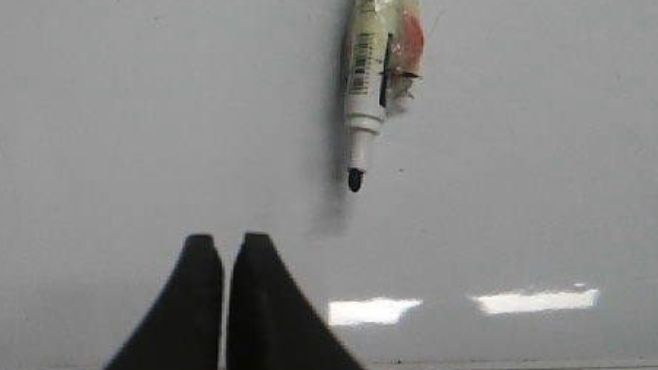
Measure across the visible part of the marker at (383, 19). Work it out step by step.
Real size ~ 1.8 cm
Edges: (351, 14), (402, 22)
Size in pixels = sqrt((402 - 351)**2 + (22 - 14)**2) = 52 px
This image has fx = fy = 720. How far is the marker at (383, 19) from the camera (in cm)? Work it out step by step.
Depth = focal length * real size / size in pixels = 720 * 1.8 / 52 = 24.9 cm
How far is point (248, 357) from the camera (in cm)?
8.5
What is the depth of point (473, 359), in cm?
25.0
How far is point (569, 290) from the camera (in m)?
0.254
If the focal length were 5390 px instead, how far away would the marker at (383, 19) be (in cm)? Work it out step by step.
Depth = focal length * real size / size in pixels = 5390 * 1.8 / 52 = 186.6 cm
